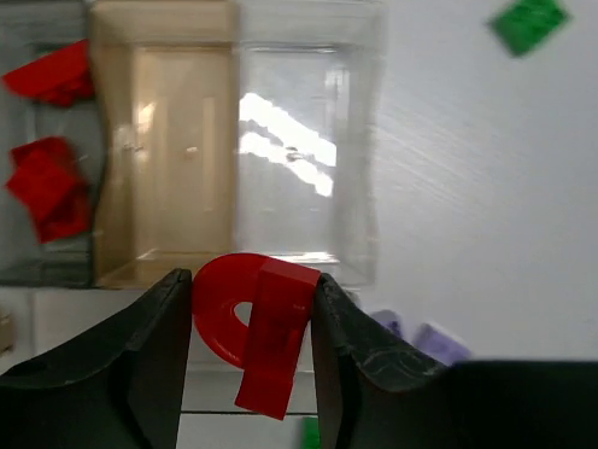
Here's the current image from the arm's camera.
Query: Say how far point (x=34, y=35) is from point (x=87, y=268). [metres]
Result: 0.154
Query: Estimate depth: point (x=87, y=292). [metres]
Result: 0.328
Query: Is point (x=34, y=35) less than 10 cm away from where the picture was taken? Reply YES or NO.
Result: NO
